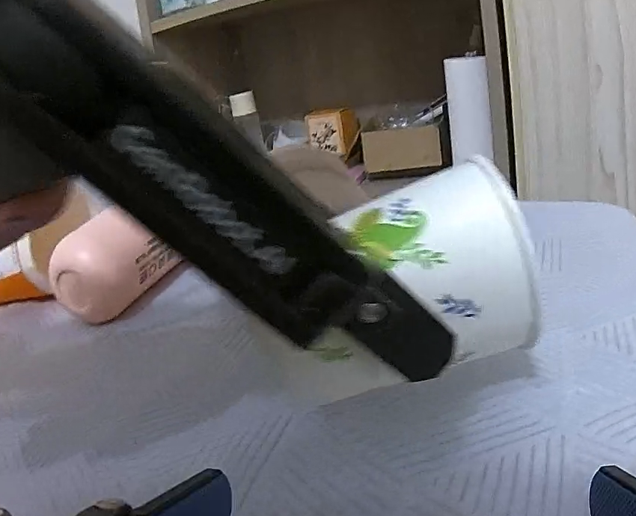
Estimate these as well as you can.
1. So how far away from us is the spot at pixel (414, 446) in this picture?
Approx. 182 mm.
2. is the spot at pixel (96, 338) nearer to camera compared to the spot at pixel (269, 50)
Yes.
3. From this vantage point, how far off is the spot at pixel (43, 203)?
Approx. 123 mm.
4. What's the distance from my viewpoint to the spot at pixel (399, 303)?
Approx. 114 mm.
